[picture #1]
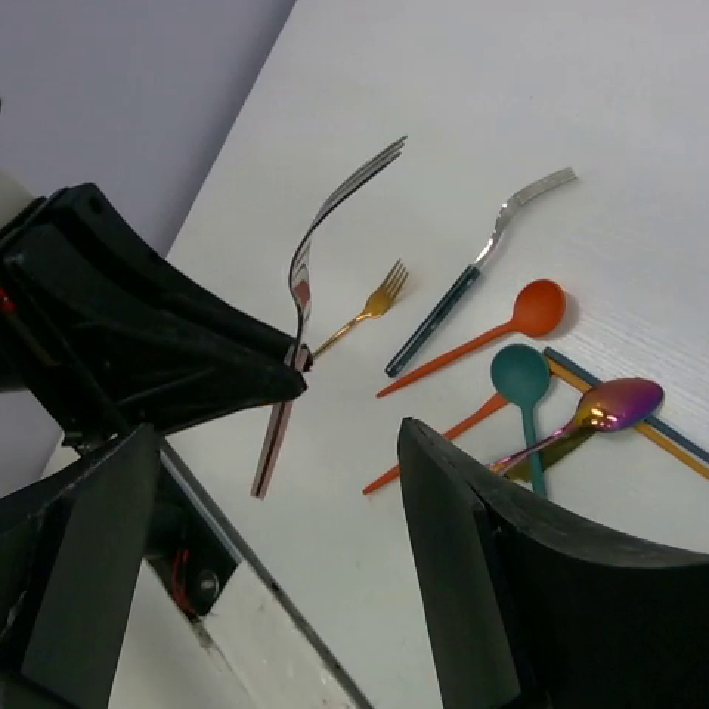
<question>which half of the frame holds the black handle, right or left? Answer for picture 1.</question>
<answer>Right.</answer>
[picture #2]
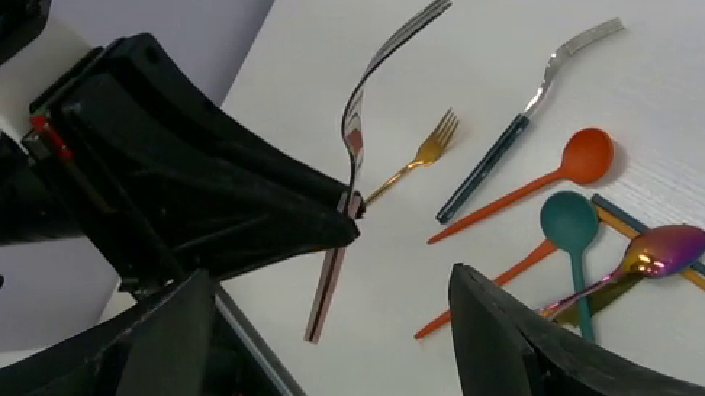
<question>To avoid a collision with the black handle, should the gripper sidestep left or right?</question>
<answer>Left.</answer>
